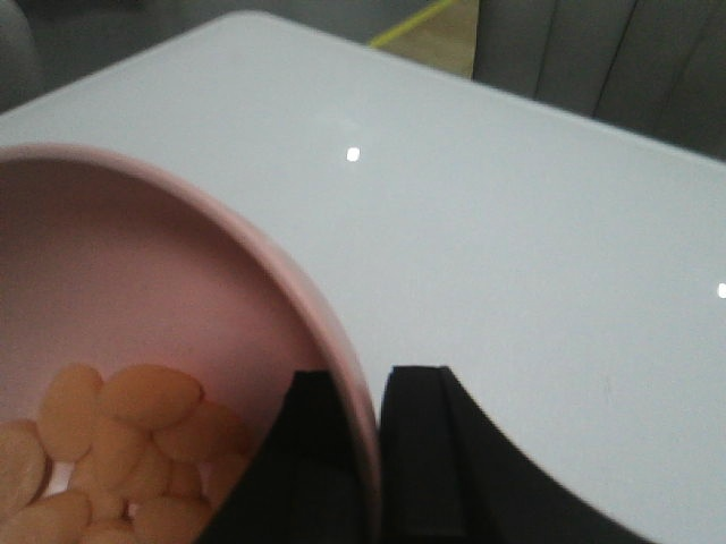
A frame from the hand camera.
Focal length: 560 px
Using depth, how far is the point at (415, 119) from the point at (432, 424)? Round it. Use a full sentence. The vector from the point at (415, 119) to the point at (432, 424) has a length of 57 cm.
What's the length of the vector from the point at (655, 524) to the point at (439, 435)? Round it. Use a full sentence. The real-world distance between the point at (655, 524) and the point at (439, 435) is approximately 28 cm.
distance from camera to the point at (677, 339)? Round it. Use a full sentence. From where the picture was taken, the point at (677, 339) is about 40 cm away.
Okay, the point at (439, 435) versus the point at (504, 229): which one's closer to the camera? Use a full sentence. Of the point at (504, 229) and the point at (439, 435), the one nearer the lens is the point at (439, 435).
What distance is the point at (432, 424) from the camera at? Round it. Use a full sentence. The camera is separated from the point at (432, 424) by 9 cm.
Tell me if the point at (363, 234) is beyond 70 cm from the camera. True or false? false
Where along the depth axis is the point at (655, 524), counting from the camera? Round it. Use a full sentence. Seen from the camera, the point at (655, 524) lies at a depth of 30 cm.
